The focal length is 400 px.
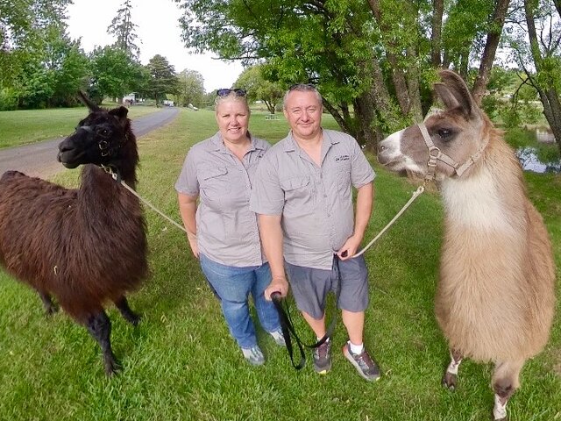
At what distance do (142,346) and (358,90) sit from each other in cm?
838

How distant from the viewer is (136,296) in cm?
396

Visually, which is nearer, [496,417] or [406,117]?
[496,417]

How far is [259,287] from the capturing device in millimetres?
2984

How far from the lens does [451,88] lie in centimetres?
197

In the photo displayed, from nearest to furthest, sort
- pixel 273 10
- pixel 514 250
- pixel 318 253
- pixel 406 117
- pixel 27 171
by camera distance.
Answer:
pixel 514 250, pixel 318 253, pixel 406 117, pixel 27 171, pixel 273 10

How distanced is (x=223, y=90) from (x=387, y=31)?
5896mm

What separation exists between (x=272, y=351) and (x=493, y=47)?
7955 millimetres

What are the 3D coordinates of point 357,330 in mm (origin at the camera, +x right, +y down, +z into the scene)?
(539, 840, 2803)

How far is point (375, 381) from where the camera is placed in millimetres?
2854

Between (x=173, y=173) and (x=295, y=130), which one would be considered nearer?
(x=295, y=130)

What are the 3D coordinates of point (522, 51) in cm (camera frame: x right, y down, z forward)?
(616, -404, 1007)

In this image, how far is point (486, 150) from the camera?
6.71 feet

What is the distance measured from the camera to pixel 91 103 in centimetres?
271

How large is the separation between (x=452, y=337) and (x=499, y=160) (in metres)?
1.09

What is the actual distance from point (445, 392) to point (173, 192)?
6.18 metres

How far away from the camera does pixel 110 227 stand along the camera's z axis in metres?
2.72

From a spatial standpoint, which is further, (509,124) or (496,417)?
(509,124)

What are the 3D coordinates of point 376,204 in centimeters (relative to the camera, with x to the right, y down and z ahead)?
(177, -11, 736)

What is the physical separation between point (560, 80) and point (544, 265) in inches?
267

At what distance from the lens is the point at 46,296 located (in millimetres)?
3519

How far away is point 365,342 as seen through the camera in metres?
3.29

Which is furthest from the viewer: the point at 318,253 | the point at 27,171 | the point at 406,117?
the point at 27,171
